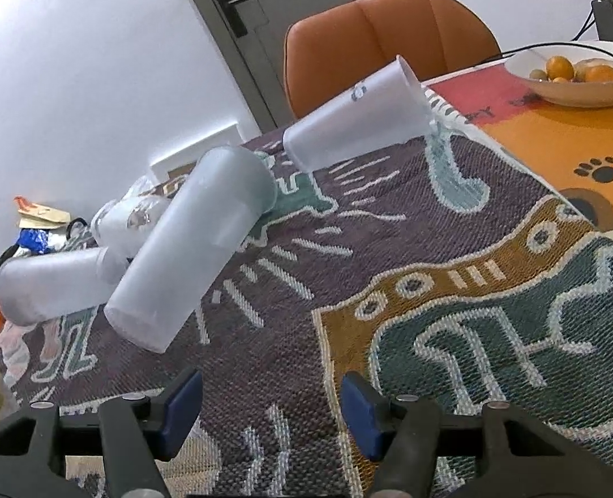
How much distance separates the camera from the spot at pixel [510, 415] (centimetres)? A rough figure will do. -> 8 centimetres.
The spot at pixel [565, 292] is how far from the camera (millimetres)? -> 188 millimetres.
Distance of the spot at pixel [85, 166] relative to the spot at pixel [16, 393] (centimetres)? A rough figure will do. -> 175 centimetres.
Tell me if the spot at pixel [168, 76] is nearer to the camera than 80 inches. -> Yes.
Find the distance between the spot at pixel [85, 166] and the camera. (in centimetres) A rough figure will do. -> 180 centimetres.
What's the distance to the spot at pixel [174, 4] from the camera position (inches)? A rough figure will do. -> 59 inches.
